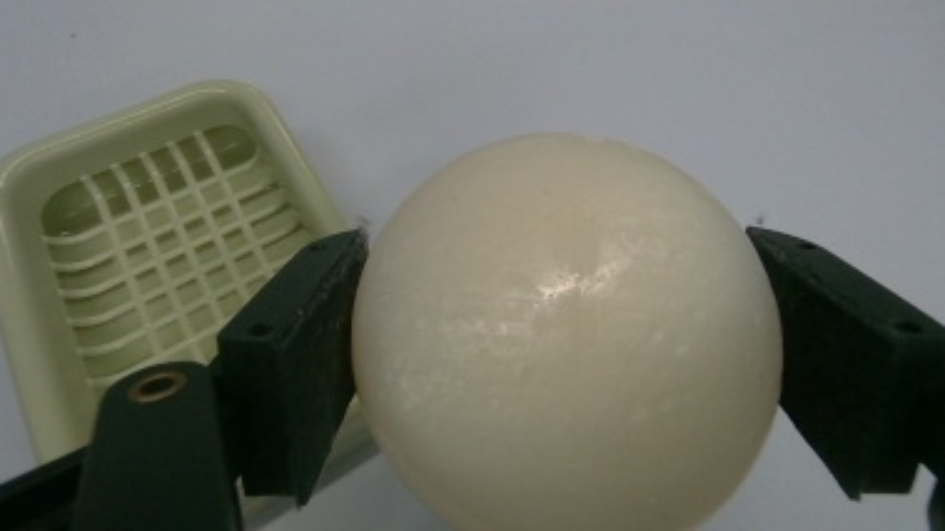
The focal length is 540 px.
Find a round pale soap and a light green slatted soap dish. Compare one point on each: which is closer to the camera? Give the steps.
Round pale soap: pixel (567, 332), depth ≈ 6.9 cm
Light green slatted soap dish: pixel (148, 213), depth ≈ 16.9 cm
Comparison: 6.9 < 16.9
Closer: round pale soap
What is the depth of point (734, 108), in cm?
23.2
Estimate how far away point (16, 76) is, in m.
0.209
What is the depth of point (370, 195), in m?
0.197
